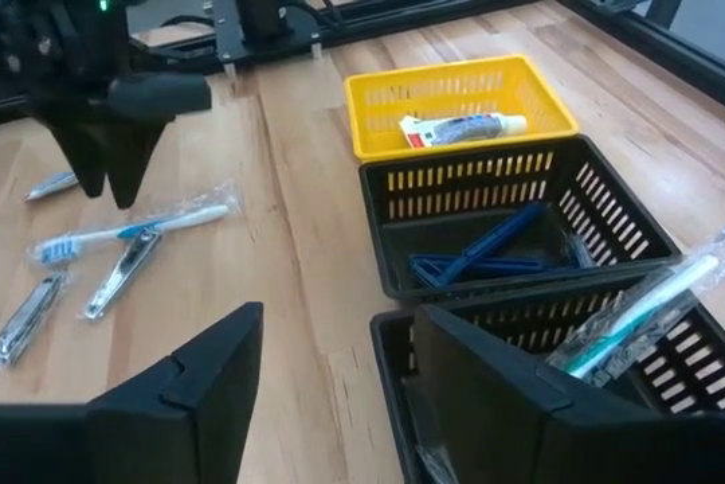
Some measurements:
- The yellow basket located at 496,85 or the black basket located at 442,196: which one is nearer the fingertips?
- the black basket
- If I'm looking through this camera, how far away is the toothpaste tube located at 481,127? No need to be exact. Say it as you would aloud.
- thirty-four centimetres
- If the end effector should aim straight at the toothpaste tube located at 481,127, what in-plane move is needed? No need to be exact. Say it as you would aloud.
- thirteen centimetres to the right, two centimetres up
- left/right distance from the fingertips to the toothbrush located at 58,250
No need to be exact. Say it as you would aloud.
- twenty-one centimetres to the left
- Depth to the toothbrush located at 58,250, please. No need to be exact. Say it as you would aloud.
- thirty-five centimetres
